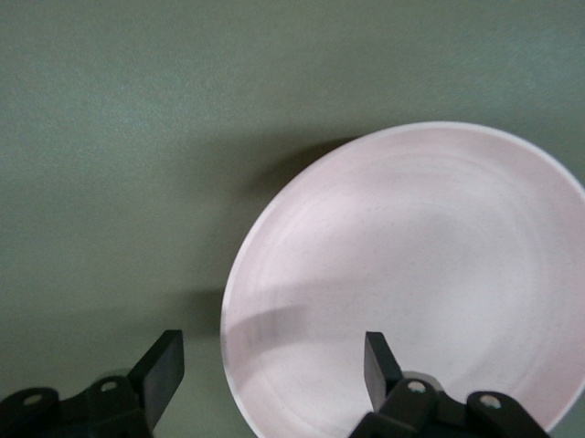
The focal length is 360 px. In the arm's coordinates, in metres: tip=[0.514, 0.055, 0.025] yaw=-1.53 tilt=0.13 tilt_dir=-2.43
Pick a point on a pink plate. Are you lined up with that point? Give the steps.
Pink plate: at (433, 234)
Spot straight below the gripper: (271, 328)
Gap right in the picture ≈ 0.089 m
Gap up in the picture ≈ 0.047 m
Picture right, in the arm's axes = (cos(yaw), sin(yaw)) = (cos(-1.53), sin(-1.53)) = (0.041, -0.999)
Picture up, in the arm's axes = (-sin(yaw), cos(yaw)) = (0.999, 0.041)
Move = gap right · picture right + gap up · picture up = 0.089 · (0.041, -0.999) + 0.047 · (0.999, 0.041) = (0.051, -0.087) m
Target = tip + move = (0.514, 0.055) + (0.051, -0.087) = (0.565, -0.032) m
Length of the move = √(0.051² + (-0.087)²) = 0.101 m
Lined up (within 0.02 m)? 0.101 ≥ 0.02, so no
